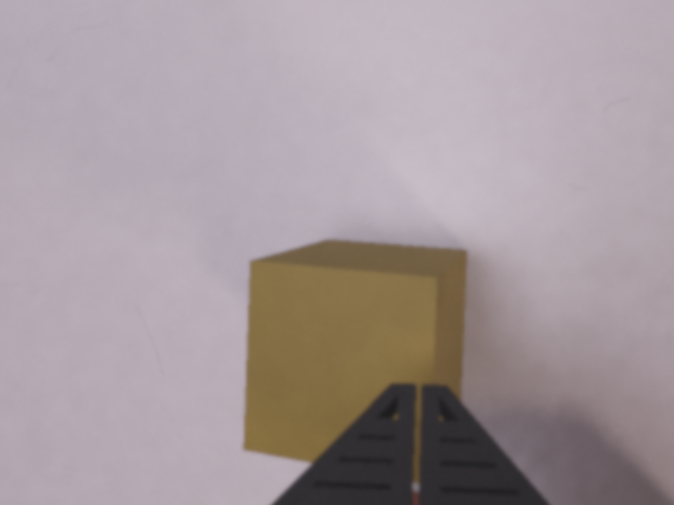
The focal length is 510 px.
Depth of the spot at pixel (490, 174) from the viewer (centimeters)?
14.4
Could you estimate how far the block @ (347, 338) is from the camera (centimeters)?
11.9
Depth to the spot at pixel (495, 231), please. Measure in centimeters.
14.5
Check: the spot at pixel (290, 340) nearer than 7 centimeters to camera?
no
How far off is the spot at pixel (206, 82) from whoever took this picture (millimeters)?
177
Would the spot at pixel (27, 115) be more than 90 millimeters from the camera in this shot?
yes
